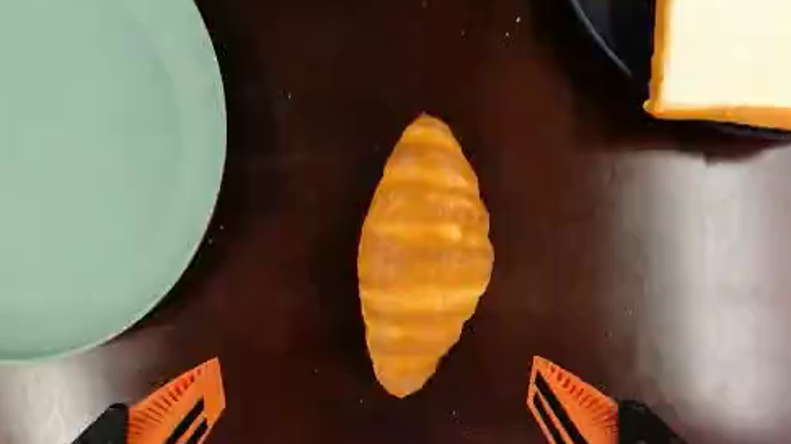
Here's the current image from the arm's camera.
<question>Give me the longest visible dimension of the croissant at pixel (424, 252).</question>
<answer>Roughly 12.4 cm</answer>
<question>How much jaw opening does the croissant at pixel (424, 252) require?</question>
<answer>Roughly 6.6 cm</answer>
<question>What's the camera's distance to the green plate at pixel (33, 118)?</question>
<answer>Roughly 21.7 cm</answer>
